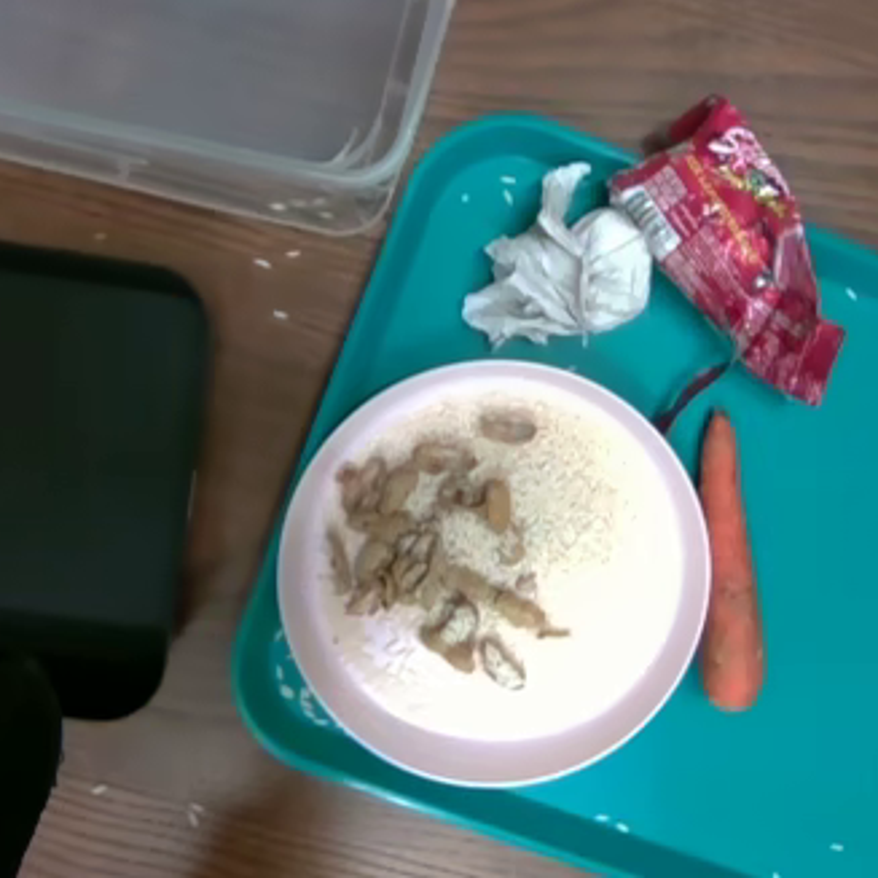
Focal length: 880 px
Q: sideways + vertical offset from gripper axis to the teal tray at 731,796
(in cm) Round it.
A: right: 12 centimeters, down: 27 centimeters
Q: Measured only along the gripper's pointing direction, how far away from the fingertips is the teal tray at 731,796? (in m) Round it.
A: 0.21 meters
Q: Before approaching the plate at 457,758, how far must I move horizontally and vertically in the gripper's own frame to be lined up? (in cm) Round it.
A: left: 1 centimeter, down: 24 centimeters
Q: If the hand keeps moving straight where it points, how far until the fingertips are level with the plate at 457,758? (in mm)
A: 205 millimeters
